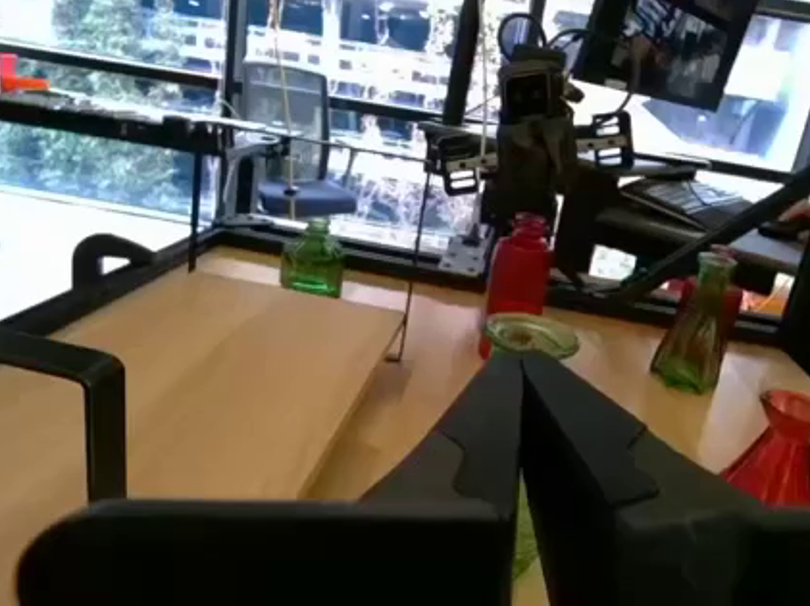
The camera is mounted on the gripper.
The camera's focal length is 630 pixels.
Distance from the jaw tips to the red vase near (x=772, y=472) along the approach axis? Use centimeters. It's 19.6cm.
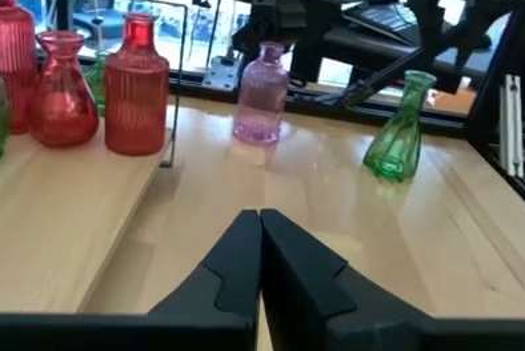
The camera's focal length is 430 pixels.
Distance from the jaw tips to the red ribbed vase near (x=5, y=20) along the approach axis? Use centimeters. It's 30.7cm.
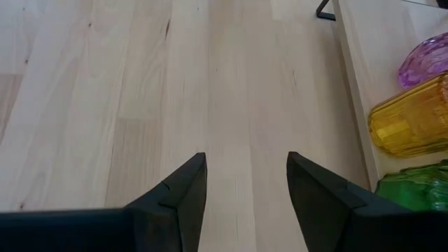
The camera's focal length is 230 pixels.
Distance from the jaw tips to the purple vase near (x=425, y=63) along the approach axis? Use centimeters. It's 14.7cm.
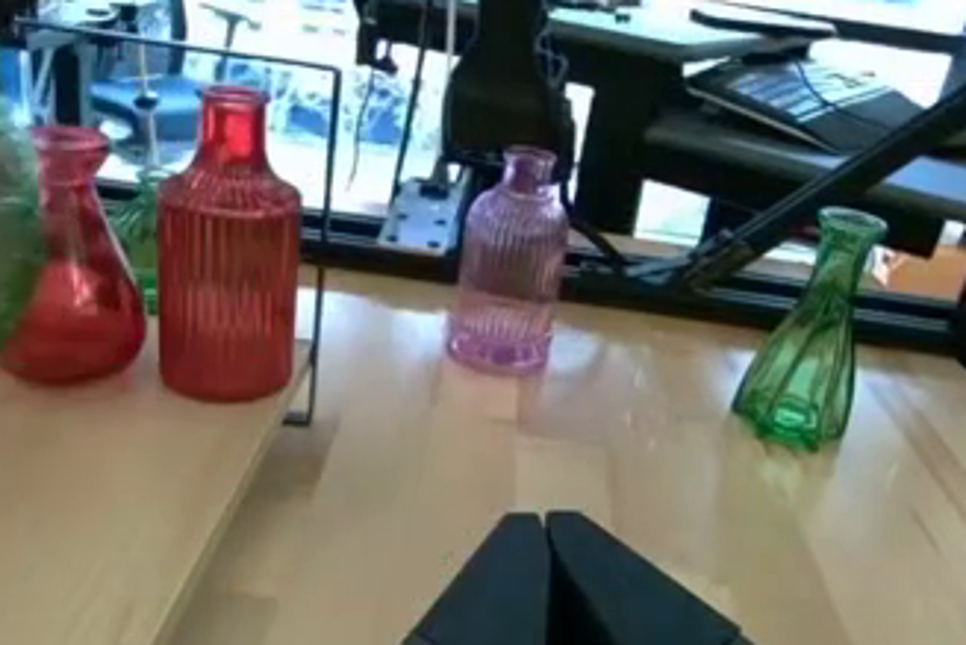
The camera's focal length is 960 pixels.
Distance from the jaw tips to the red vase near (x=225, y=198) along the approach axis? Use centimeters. It's 28.4cm.
